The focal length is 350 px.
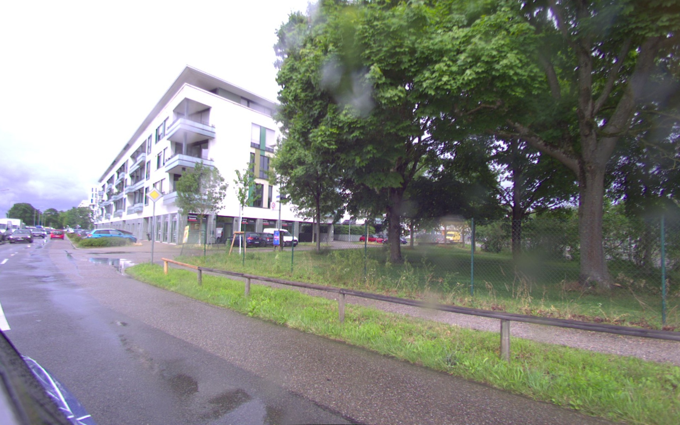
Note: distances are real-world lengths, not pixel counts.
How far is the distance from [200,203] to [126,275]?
19.0m

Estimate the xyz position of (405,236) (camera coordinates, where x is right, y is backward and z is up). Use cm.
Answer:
(450, -2247, -158)

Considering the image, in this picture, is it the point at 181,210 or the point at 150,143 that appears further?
the point at 150,143

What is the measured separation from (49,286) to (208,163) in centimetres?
2972

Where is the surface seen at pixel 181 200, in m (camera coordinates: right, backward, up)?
(-12.54, -28.89, 0.86)

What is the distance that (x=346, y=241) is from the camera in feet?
193

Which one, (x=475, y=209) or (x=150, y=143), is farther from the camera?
(x=150, y=143)

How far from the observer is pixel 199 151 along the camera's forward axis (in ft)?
139

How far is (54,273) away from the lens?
11931mm

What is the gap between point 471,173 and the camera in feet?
90.4

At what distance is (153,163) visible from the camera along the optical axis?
46.5 m

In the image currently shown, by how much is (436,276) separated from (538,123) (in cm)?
606

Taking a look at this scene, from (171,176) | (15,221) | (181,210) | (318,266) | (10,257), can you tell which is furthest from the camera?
(15,221)

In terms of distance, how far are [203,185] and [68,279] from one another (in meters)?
21.8

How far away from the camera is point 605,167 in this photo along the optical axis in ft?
31.1

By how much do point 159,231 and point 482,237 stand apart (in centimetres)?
3833

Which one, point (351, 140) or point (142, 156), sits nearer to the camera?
point (351, 140)

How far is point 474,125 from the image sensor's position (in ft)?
22.1

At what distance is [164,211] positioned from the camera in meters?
39.3

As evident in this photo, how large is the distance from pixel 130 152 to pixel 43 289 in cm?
6320

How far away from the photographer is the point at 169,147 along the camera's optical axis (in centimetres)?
3939

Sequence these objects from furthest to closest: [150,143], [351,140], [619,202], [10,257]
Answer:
[150,143] > [619,202] > [10,257] > [351,140]

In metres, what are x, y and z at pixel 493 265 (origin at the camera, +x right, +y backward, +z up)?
(9.22, -20.50, -3.05)
